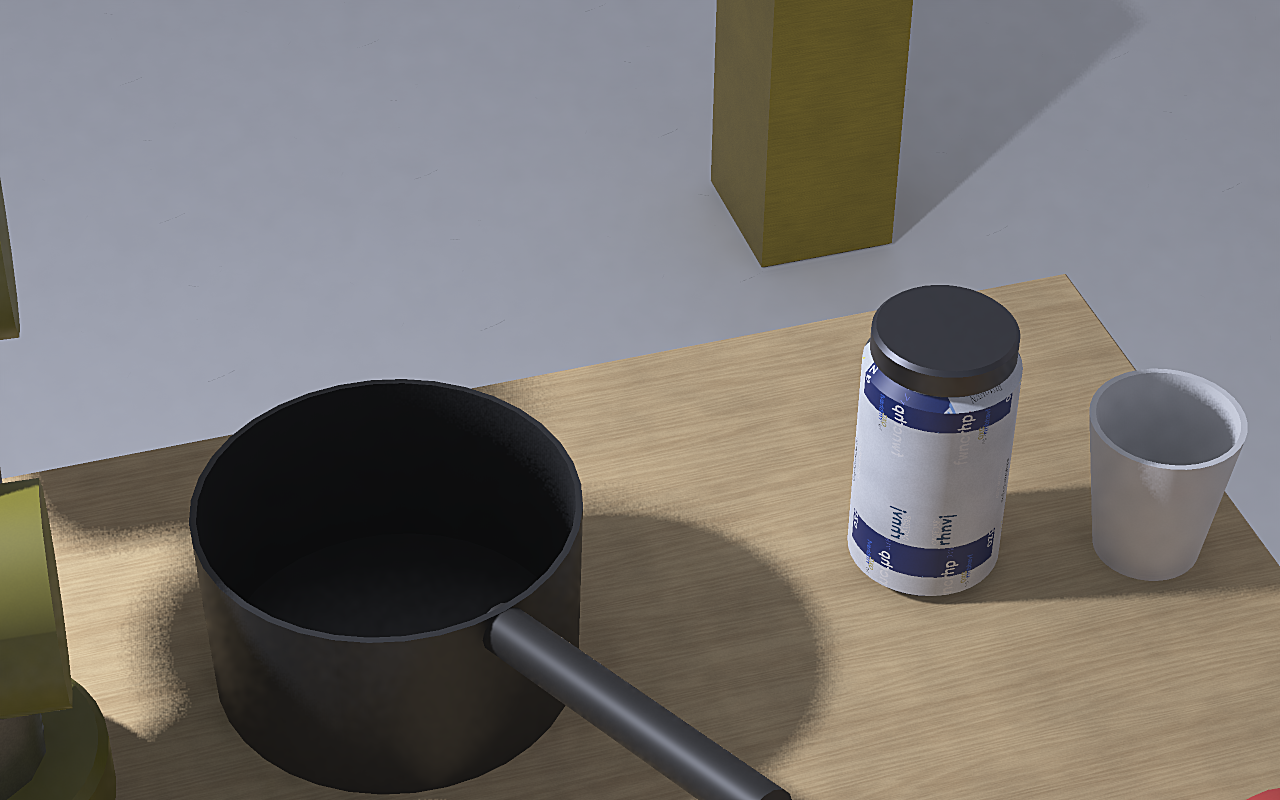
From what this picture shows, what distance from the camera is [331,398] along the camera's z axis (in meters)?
1.198

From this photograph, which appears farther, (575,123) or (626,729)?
(575,123)

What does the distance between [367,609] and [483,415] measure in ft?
0.350

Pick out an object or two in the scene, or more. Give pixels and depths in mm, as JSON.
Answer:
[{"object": "pot", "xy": [405, 558], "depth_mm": 1243}]

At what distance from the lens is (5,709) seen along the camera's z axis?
1036 millimetres

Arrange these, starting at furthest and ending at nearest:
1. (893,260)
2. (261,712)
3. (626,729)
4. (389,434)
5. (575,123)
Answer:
(575,123) > (893,260) > (389,434) > (261,712) > (626,729)

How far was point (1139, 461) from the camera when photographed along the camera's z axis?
1.187 metres

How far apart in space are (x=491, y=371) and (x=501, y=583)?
1.290 m

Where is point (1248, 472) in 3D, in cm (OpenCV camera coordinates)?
(55.9, 6.7, 241.2)

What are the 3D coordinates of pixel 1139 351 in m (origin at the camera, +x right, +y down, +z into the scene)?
(0.484, -0.047, 2.547)

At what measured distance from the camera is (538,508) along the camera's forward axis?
1.206 meters

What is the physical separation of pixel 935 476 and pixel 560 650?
0.212 metres

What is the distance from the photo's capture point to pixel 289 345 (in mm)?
2542

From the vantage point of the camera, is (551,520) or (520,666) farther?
(551,520)

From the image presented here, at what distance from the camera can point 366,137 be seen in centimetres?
281.7

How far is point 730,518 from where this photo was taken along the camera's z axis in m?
1.273

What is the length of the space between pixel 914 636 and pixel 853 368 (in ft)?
0.645

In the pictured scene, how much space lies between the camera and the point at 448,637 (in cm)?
107.9
